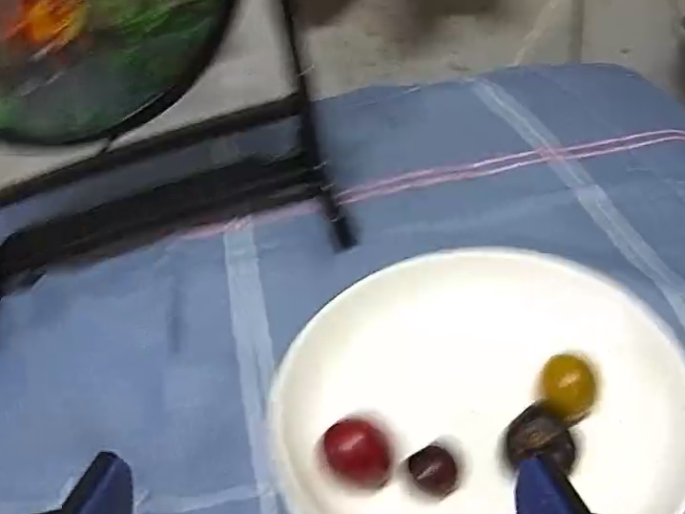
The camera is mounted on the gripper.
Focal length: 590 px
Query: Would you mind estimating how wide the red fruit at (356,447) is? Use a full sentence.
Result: The width across the red fruit at (356,447) works out to 4 centimeters.
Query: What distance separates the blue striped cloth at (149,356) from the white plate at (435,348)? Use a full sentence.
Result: The blue striped cloth at (149,356) and the white plate at (435,348) sit about 21 centimeters from each other.
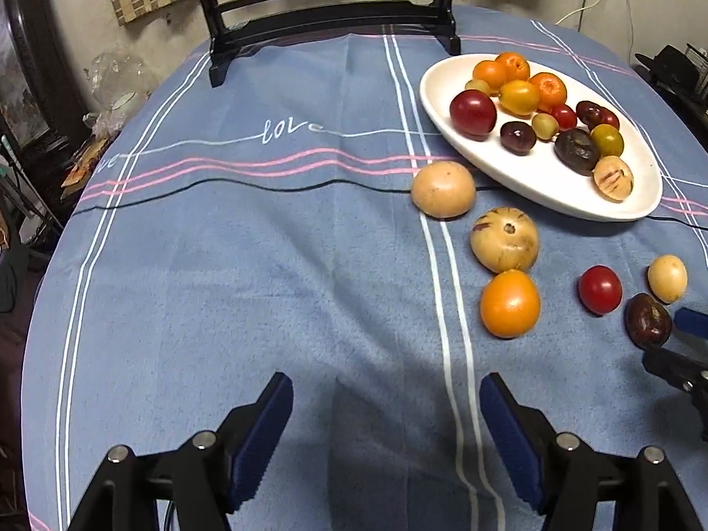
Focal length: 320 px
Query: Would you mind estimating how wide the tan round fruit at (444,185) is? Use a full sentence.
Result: The width across the tan round fruit at (444,185) works out to 4 centimeters.
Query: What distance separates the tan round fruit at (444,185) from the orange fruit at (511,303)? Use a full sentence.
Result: The tan round fruit at (444,185) and the orange fruit at (511,303) sit about 9 centimeters from each other.
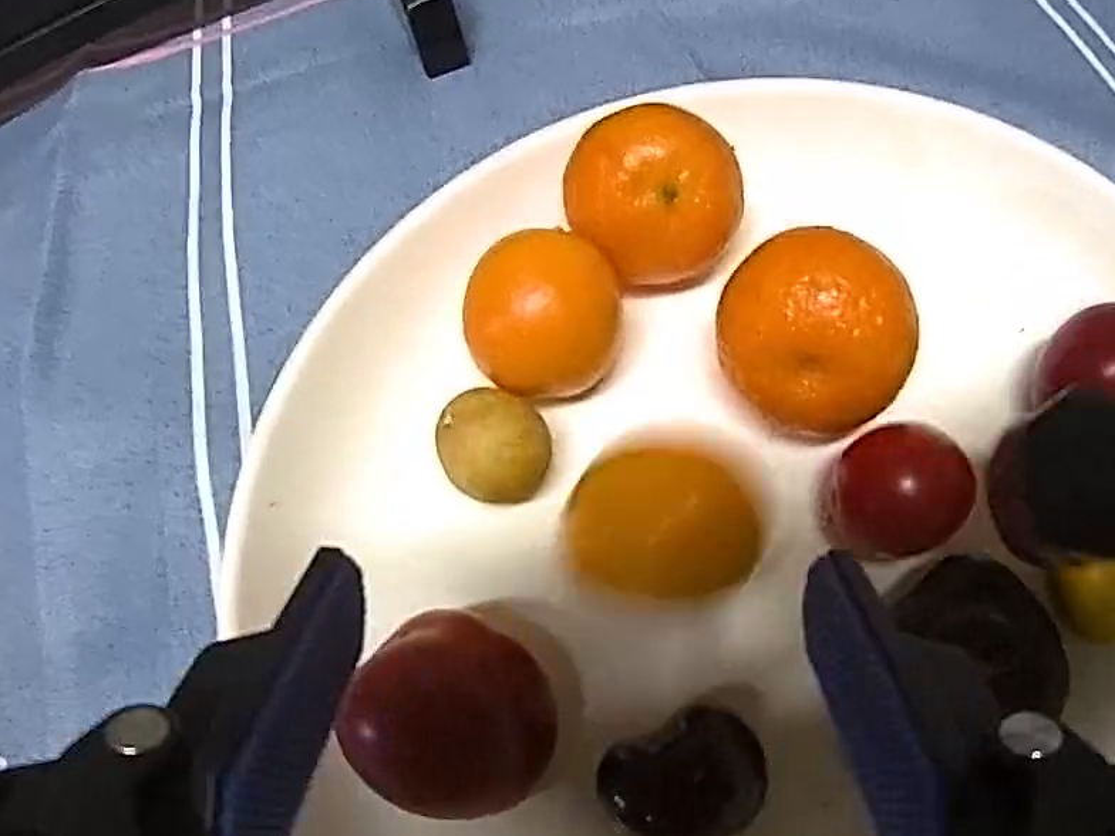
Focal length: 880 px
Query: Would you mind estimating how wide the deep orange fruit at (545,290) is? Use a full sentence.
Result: The width across the deep orange fruit at (545,290) works out to 3 centimeters.
